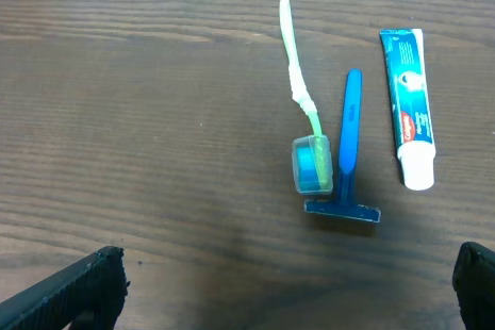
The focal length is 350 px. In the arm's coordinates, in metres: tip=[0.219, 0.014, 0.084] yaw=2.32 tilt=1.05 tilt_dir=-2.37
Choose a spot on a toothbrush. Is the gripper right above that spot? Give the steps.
Toothbrush: pixel (299, 93)
Where the gripper would land: (286, 314)
Error right in the image ≈ 0.010 m
Error up in the image ≈ 0.145 m
Image right, in the arm's axes = (cos(yaw), sin(yaw)) = (cos(2.32), sin(2.32)) = (-0.681, 0.732)
Image up, in the arm's axes = (-sin(yaw), cos(yaw)) = (-0.732, -0.681)
Move = error right * image right + error up * image up = 0.010 * (-0.681, 0.732) + 0.145 * (-0.732, -0.681) = (-0.113, -0.091) m
New position = tip + move = (0.219, 0.014) + (-0.113, -0.091) = (0.106, -0.077) m
Length of the move = sqrt((-0.113)^2 + (-0.091)^2) = 0.145 m
Lined up (within 0.02 m)? 0.145 >= 0.02, so no
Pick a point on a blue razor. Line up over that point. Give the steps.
Blue razor: pixel (340, 208)
Where the gripper would land: (286, 314)
Error right in the image ≈ 0.031 m
Error up in the image ≈ 0.053 m
Image right, in the arm's axes = (cos(yaw), sin(yaw)) = (cos(2.32), sin(2.32)) = (-0.681, 0.732)
Image up, in the arm's axes = (-sin(yaw), cos(yaw)) = (-0.732, -0.681)
Move = error right * image right + error up * image up = 0.031 * (-0.681, 0.732) + 0.053 * (-0.732, -0.681) = (-0.060, -0.013) m
New position = tip + move = (0.219, 0.014) + (-0.060, -0.013) = (0.159, 0.001) m
Length of the move = sqrt((-0.060)^2 + (-0.013)^2) = 0.061 m
Lined up before the move (within 0.02 m)? 0.061 >= 0.02, so no
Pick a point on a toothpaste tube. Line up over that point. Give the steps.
Toothpaste tube: pixel (401, 39)
Where the gripper would land: (286, 314)
Error right in the image ≈ 0.086 m
Error up in the image ≈ 0.182 m
Image right, in the arm's axes = (cos(yaw), sin(yaw)) = (cos(2.32), sin(2.32)) = (-0.681, 0.732)
Image up, in the arm's axes = (-sin(yaw), cos(yaw)) = (-0.732, -0.681)
Move = error right * image right + error up * image up = 0.086 * (-0.681, 0.732) + 0.182 * (-0.732, -0.681) = (-0.192, -0.061) m
New position = tip + move = (0.219, 0.014) + (-0.192, -0.061) = (0.027, -0.047) m
Length of the move = sqrt((-0.192)^2 + (-0.061)^2) = 0.201 m
Lined up before the move (within 0.02 m)? 0.201 >= 0.02, so no
